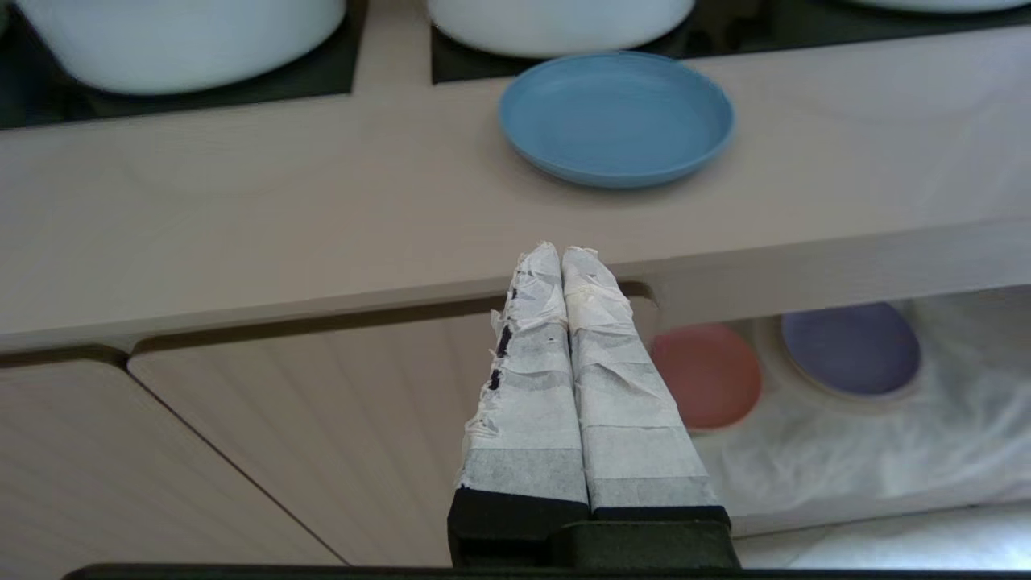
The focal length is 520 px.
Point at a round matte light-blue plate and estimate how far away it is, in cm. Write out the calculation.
Location: (617, 119)
Edges: (500, 120), (734, 120)
Size in the image = 734 − 500 = 234 px
Real size ≈ 19.3 cm
Depth = focal length × real size ÷ size in the image = 520 × 19.3 ÷ 234 = 42.9 cm
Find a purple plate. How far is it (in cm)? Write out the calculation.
Location: (854, 345)
Edges: (794, 359), (918, 344)
Size in the image = √((918 − 794)² + (359 − 344)²) = 125 px
Real size ≈ 18.3 cm
Depth = focal length × real size ÷ size in the image = 520 × 18.3 ÷ 125 = 76.1 cm
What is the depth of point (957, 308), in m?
0.82
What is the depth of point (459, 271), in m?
0.37
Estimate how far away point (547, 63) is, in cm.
49.2
